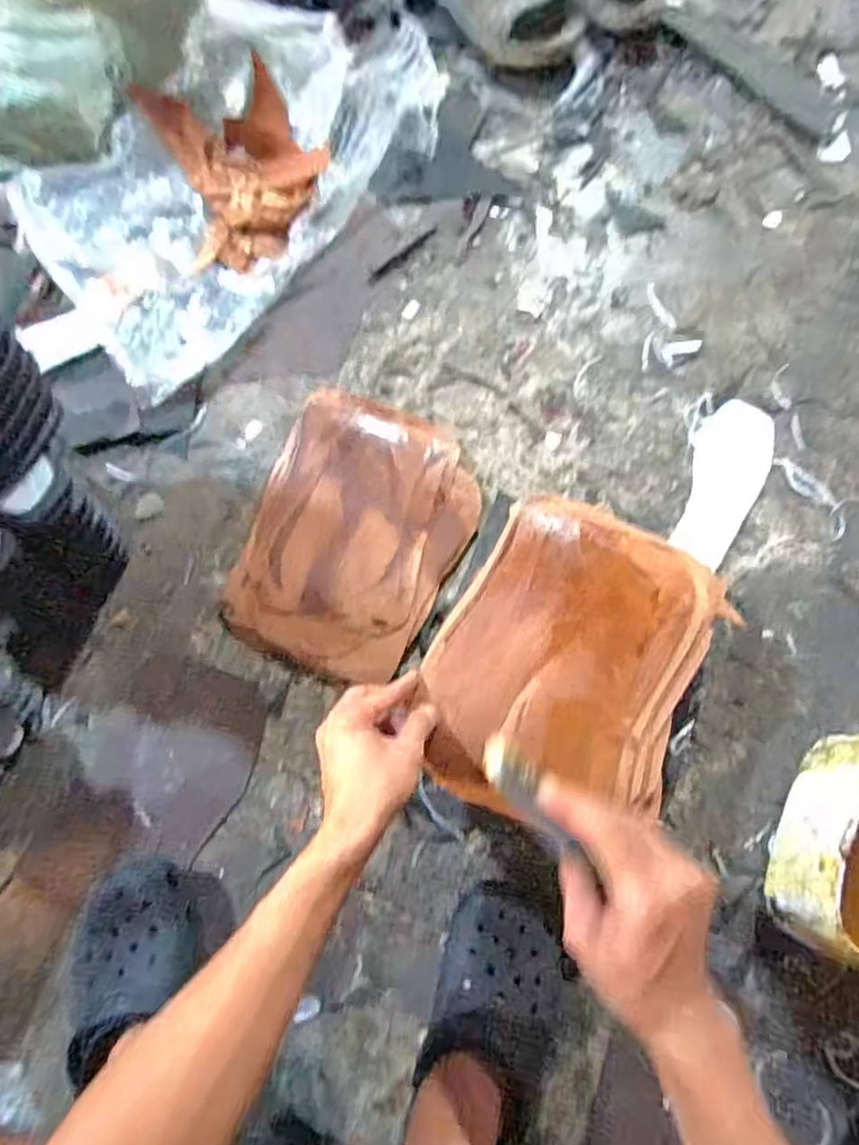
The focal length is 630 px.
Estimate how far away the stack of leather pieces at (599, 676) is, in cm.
53.4
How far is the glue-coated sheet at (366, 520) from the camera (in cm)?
67.1
